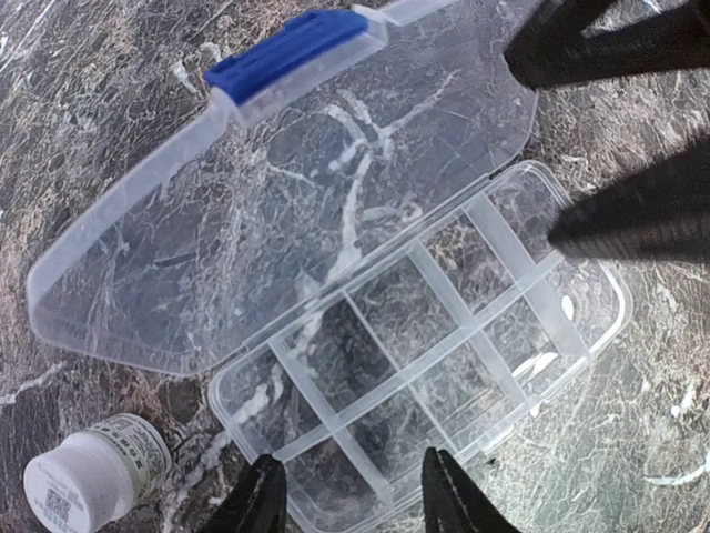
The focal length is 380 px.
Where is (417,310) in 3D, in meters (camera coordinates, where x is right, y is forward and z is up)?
(0.023, 0.121, -0.014)

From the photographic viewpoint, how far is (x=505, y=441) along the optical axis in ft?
0.371

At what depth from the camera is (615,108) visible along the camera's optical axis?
0.429 ft

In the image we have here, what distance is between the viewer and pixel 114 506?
7.7 centimetres

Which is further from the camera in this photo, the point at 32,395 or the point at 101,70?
the point at 101,70

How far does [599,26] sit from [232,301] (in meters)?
0.218

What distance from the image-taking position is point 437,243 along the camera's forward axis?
0.124 meters

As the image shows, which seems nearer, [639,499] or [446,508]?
[446,508]

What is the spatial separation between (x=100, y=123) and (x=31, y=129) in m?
0.052

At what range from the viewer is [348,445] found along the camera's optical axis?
11.5 cm

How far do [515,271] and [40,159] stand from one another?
0.211 meters

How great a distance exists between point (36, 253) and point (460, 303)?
0.573ft

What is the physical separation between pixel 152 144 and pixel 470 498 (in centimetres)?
15.6

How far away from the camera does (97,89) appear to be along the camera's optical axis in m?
0.140

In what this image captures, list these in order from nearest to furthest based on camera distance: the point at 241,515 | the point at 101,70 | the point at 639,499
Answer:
the point at 241,515 → the point at 639,499 → the point at 101,70

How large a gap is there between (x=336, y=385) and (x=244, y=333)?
1.36 inches

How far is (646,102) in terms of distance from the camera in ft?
0.431

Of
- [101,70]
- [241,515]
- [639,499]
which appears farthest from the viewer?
[101,70]

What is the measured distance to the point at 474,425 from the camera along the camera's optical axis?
11.4 centimetres

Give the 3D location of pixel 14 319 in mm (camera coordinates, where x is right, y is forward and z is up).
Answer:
(-148, 124, -23)

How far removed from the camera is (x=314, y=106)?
5.25 inches

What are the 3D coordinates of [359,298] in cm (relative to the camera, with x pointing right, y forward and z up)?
(0.5, 12.2, -1.0)
